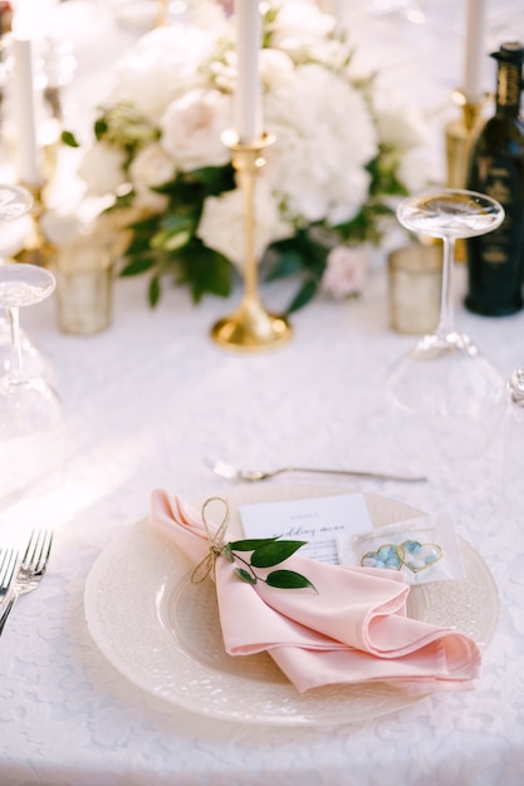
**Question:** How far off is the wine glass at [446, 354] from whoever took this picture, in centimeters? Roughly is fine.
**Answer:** 157cm

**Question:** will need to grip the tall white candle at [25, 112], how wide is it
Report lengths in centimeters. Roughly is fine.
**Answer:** 2cm

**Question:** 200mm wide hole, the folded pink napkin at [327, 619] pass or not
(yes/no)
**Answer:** yes

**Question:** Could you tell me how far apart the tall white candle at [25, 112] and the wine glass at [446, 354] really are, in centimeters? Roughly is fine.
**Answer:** 55cm

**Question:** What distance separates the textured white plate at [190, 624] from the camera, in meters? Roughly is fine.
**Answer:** 1.36m

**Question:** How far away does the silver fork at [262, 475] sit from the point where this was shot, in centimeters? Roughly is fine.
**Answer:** 154cm

